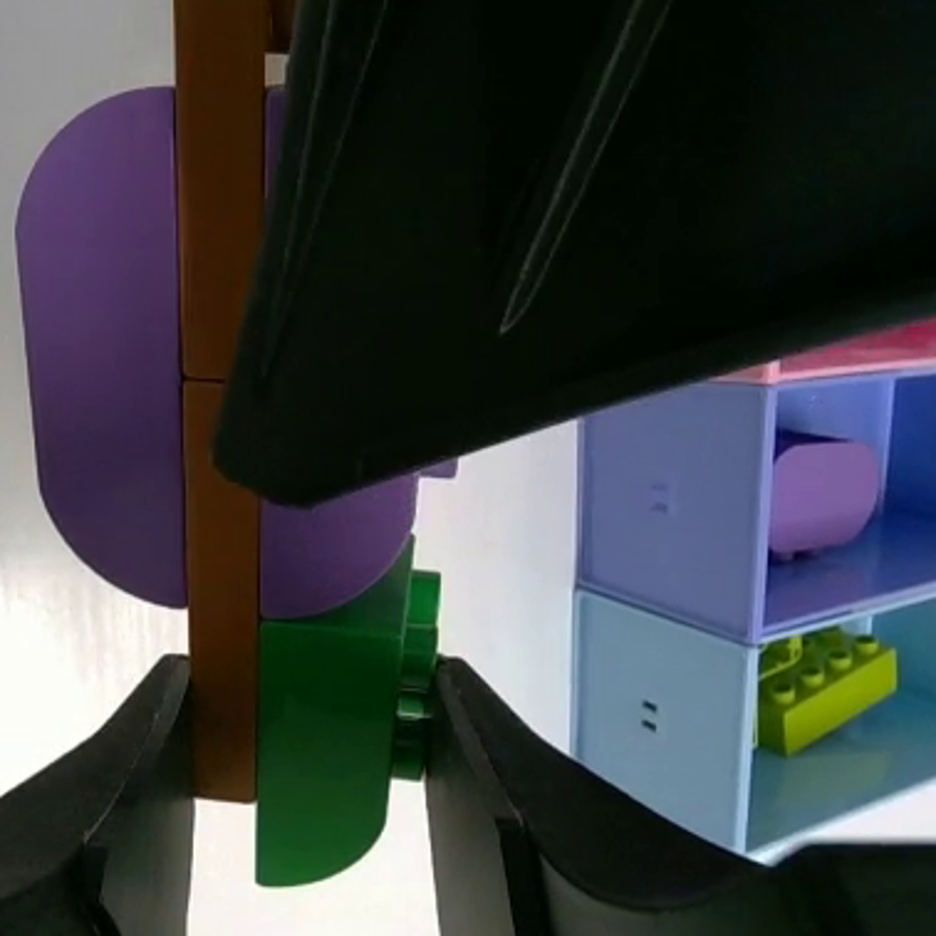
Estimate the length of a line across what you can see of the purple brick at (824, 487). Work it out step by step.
Actual size ≈ 4.0 cm
Edges: (822, 550), (827, 439)
Size in the image = √((827 - 822)² + (550 - 439)²) = 111 px
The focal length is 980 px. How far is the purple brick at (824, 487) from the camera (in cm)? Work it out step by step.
Distance from the camera = focal length · actual size / size in the image = 980 · 4.0 / 111 = 35.3 cm
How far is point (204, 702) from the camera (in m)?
0.133
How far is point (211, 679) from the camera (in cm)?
13.1
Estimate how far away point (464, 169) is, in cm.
8.3
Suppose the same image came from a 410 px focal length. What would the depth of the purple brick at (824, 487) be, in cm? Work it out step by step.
Distance from the camera = focal length · actual size / size in the image = 410 · 4.0 / 111 = 14.8 cm
